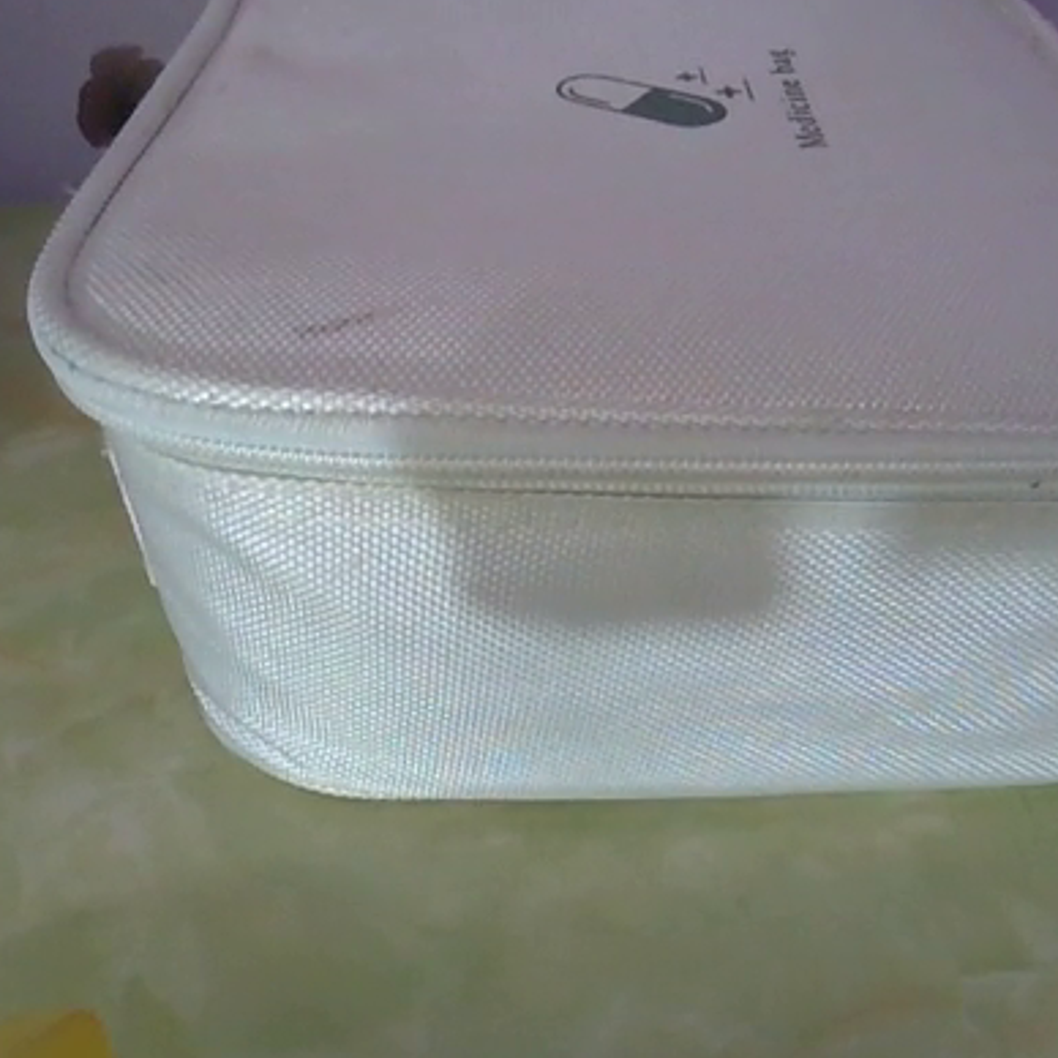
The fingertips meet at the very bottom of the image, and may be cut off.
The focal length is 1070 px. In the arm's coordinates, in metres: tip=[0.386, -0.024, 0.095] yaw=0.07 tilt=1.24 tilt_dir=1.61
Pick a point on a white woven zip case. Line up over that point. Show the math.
White woven zip case: pixel (693, 606)
Spot straight below the gripper: below the picture
Offset right in the picture ~ 0.012 m
Offset up in the picture ~ 0.083 m
Picture right, in the arm's axes = (cos(yaw), sin(yaw)) = (cos(0.07), sin(0.07)) = (0.998, 0.070)
Picture up, in the arm's axes = (-sin(yaw), cos(yaw)) = (-0.070, 0.998)
Move = offset right * picture right + offset up * picture up = 0.012 * (0.998, 0.070) + 0.083 * (-0.070, 0.998) = (0.006, 0.084) m
Goal = tip + move = (0.386, -0.024) + (0.006, 0.084) = (0.392, 0.060) m
Length of the move = sqrt(0.006**2 + 0.084**2) = 0.084 m
Lined up to begin with (within 0.02 m)? 0.084 >= 0.02, so no
